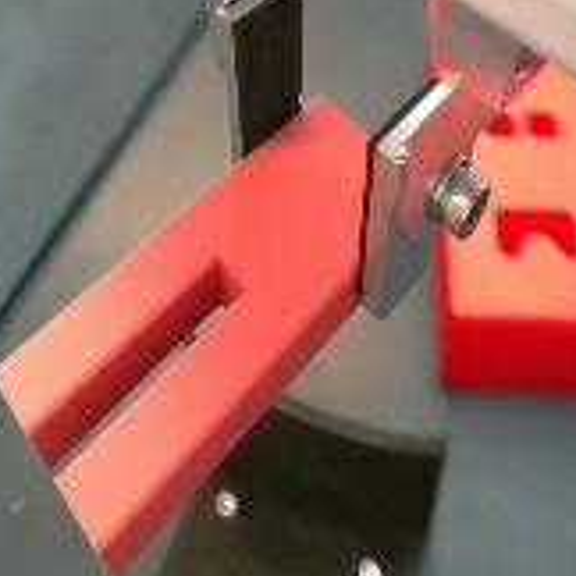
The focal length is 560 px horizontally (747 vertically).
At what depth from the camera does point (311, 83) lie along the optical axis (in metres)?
0.457

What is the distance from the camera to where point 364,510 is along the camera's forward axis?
271 mm

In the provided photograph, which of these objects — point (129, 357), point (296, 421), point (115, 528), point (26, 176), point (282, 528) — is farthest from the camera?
point (26, 176)

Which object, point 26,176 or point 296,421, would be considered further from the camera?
point 26,176

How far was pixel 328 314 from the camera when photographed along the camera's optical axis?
0.134m

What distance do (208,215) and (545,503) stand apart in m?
0.221

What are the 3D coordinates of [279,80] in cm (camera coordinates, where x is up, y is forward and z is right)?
(4.2, 15.2, -0.2)

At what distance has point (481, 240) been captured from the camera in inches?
11.61

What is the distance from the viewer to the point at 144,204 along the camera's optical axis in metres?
0.407

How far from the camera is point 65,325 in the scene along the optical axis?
4.94 inches

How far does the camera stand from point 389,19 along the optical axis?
490 mm

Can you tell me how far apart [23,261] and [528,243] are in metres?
0.316

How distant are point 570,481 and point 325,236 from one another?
209 millimetres

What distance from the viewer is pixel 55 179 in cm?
40.1

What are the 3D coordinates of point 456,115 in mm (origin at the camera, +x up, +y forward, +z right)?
(26, 111, 34)

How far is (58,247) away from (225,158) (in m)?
0.129

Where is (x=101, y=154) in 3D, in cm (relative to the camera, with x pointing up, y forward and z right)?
(7.6, 42.6, -14.1)

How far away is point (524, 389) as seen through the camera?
0.304m

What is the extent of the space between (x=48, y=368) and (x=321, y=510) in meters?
0.183

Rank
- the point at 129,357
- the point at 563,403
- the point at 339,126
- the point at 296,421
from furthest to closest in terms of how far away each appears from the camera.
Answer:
the point at 563,403 > the point at 296,421 > the point at 339,126 > the point at 129,357

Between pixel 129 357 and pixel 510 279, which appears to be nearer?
pixel 129 357

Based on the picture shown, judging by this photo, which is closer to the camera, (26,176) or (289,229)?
(289,229)

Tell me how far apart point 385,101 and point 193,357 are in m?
0.351
